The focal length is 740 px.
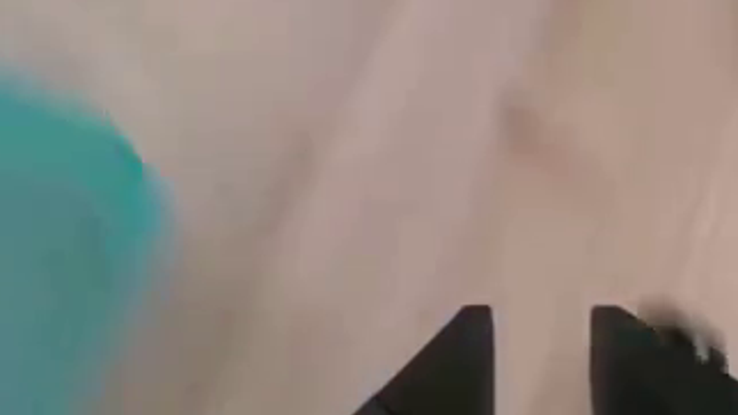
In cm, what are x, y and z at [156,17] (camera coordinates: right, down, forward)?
(-5.8, -5.3, 21.7)

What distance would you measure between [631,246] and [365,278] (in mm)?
96

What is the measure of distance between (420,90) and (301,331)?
0.270ft

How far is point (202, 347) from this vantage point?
0.696ft

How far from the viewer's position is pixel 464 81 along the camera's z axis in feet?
0.78

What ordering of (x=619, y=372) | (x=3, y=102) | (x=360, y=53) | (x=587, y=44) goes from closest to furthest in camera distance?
(x=619, y=372) < (x=3, y=102) < (x=360, y=53) < (x=587, y=44)

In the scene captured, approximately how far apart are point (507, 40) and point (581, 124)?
38mm

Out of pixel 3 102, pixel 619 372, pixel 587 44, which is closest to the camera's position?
pixel 619 372

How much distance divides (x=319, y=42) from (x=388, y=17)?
24mm

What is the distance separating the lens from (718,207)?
26.1 cm

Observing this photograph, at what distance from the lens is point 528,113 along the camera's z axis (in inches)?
9.59

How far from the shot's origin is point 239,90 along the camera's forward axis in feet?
0.72

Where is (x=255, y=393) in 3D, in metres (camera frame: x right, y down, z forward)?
(-0.031, 0.052, 0.214)

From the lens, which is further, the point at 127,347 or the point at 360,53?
the point at 360,53

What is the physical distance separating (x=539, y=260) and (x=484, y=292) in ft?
0.07

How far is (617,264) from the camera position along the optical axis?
24.8cm

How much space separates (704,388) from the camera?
7.3 centimetres

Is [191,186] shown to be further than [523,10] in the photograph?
No

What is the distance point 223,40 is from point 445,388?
0.17m

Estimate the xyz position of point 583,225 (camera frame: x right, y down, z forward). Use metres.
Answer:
(0.073, 0.006, 0.245)

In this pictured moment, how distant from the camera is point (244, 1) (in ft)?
0.73

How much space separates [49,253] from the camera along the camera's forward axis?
0.672ft

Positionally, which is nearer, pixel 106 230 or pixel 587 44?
pixel 106 230
